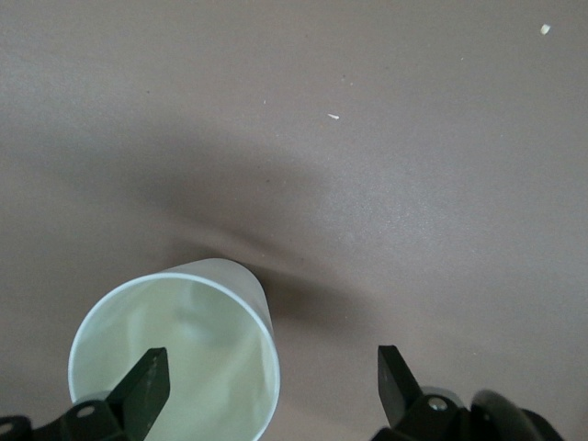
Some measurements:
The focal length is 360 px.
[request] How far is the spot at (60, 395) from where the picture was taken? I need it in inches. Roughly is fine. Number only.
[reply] 8
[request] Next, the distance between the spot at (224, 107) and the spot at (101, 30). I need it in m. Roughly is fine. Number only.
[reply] 0.08
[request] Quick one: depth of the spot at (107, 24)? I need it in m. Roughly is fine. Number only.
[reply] 0.19
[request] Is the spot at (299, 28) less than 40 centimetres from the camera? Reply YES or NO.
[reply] YES
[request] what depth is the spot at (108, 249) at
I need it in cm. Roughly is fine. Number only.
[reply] 20
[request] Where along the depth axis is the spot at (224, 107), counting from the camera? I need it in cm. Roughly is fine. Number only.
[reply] 20
